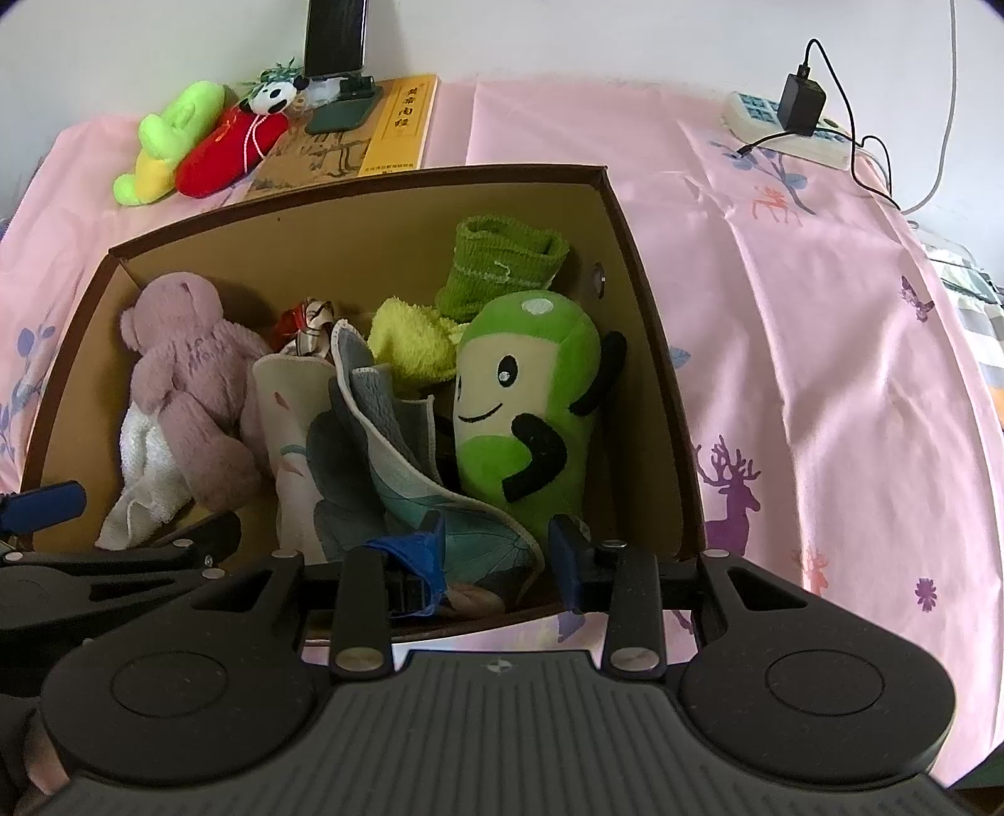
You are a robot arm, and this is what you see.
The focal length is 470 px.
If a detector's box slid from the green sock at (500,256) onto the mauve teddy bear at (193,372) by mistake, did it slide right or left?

left

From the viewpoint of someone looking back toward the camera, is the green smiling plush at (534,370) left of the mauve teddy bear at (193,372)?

yes

